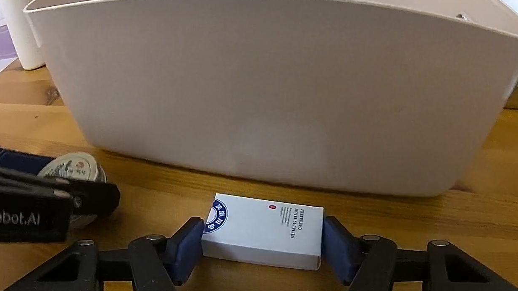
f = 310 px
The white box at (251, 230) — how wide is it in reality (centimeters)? I'd say 2.8 cm.
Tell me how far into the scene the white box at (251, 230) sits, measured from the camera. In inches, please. Somewhere near 5.0 in.
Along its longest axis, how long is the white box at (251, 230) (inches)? close to 1.9 in
